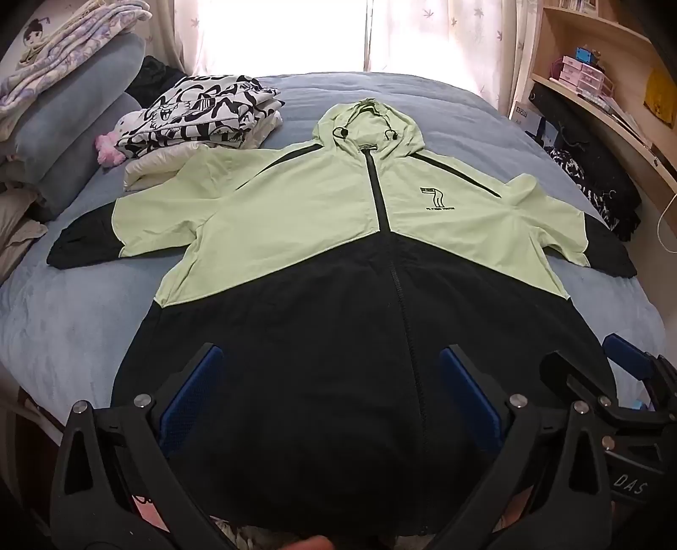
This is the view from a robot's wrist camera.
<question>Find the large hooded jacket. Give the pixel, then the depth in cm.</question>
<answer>(296, 212), 39.4 cm</answer>
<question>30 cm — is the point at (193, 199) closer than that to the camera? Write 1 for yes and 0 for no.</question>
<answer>0</answer>
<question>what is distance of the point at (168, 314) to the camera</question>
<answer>About 25.8 cm.</answer>
